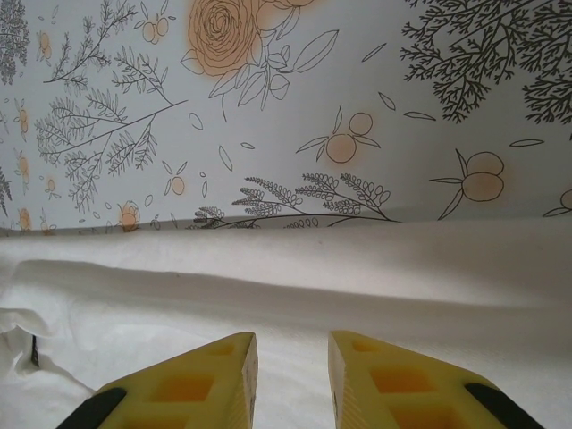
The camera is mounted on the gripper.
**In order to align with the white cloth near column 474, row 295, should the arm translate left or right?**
right

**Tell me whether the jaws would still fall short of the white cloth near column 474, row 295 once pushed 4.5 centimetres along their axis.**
no

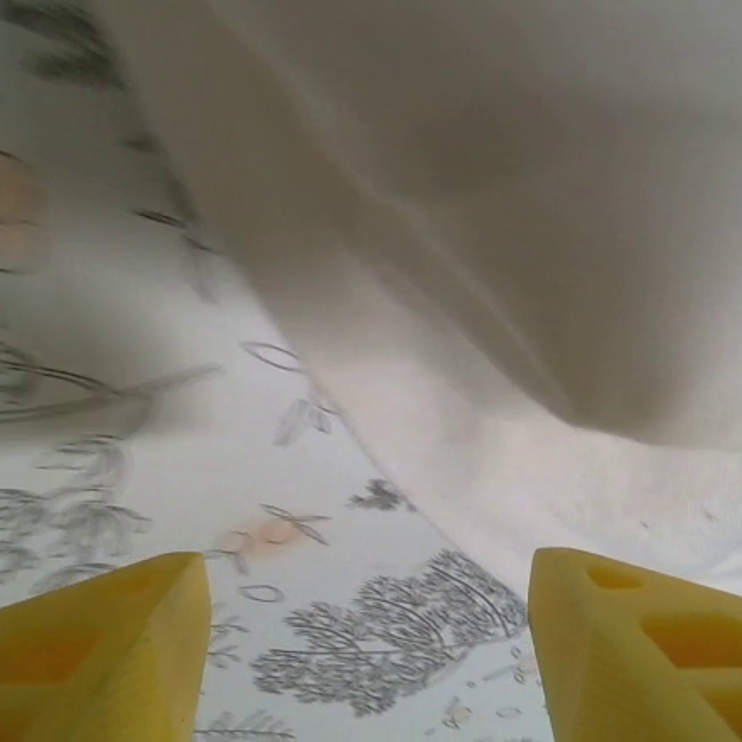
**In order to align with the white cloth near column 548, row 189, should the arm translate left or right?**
right

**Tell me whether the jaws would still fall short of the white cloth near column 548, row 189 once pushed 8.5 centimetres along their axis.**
no

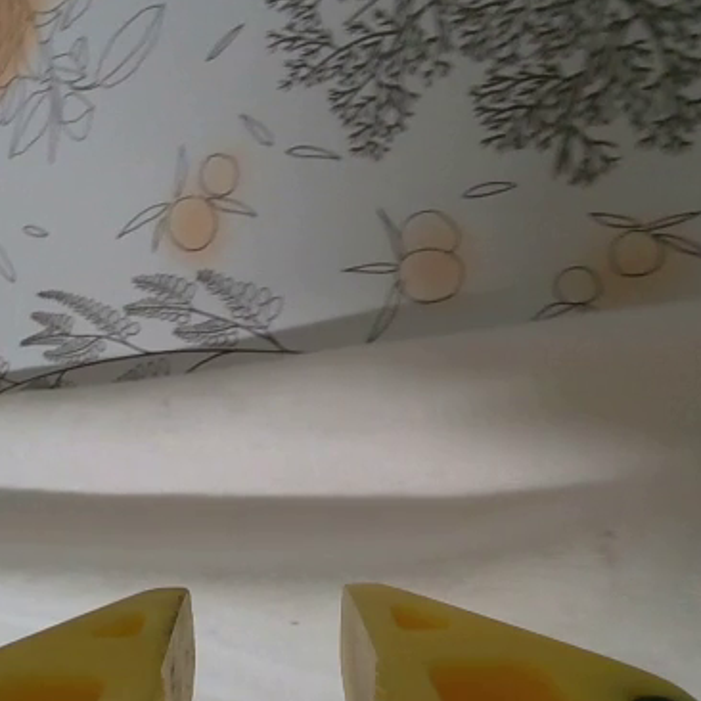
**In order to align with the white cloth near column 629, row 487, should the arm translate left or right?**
right

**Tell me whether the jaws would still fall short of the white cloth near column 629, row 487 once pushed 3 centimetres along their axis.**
no

